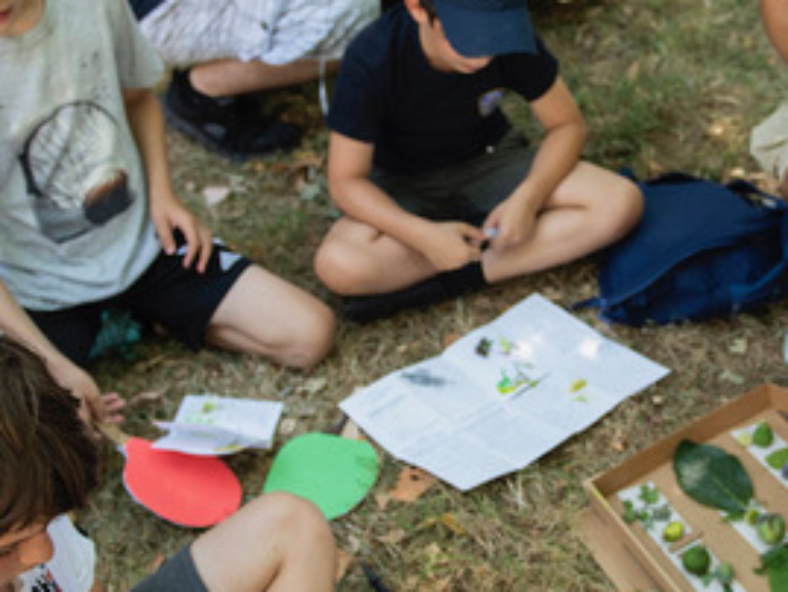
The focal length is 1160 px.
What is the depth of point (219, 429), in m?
2.967
